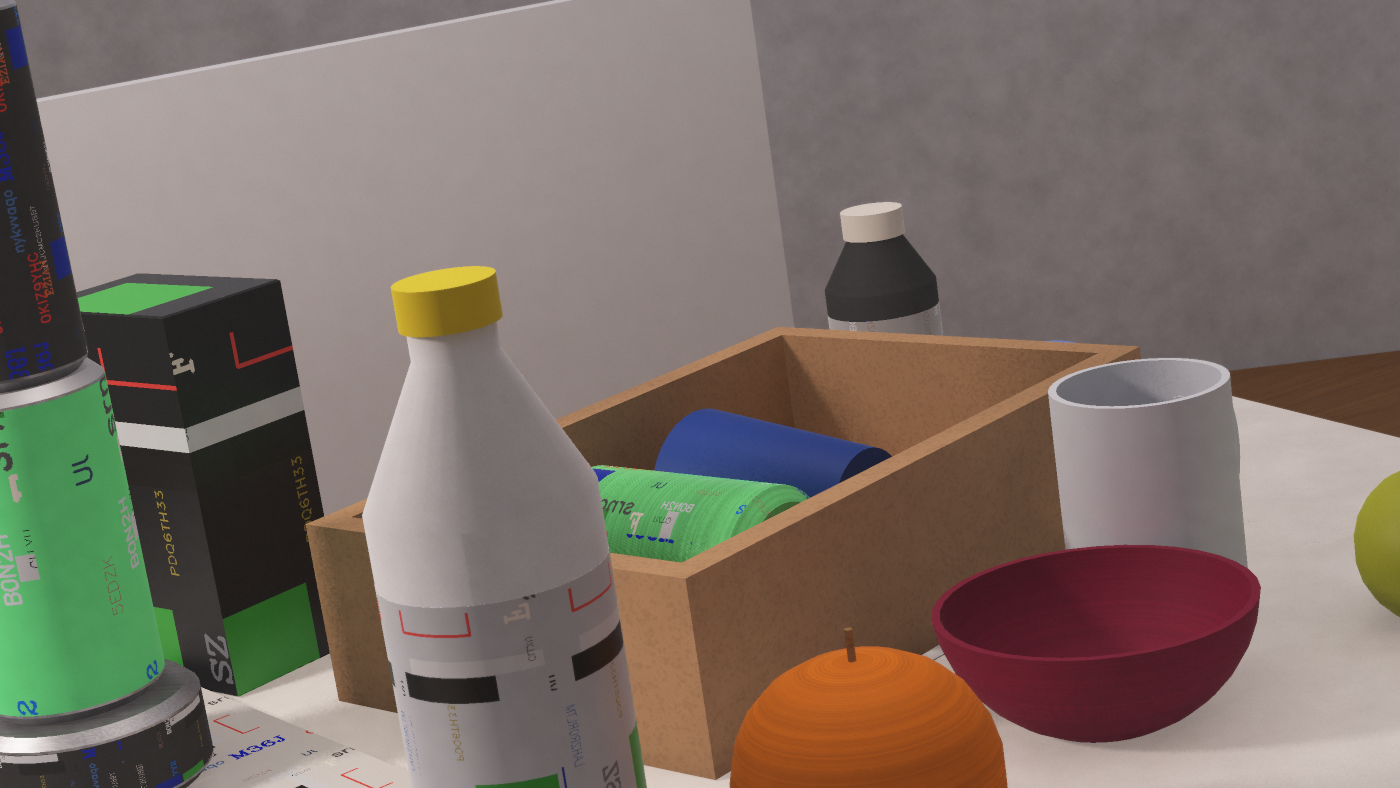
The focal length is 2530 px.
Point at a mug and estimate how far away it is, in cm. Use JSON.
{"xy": [1149, 456], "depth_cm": 92.4}
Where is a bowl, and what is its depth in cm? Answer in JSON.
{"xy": [1099, 621], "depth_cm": 93.2}
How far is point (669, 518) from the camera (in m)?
0.990
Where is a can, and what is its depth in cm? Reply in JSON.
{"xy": [69, 558], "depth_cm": 89.2}
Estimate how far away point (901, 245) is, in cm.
121.6
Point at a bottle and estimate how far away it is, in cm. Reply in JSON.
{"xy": [493, 565], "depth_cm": 70.3}
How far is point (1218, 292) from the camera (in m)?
3.523
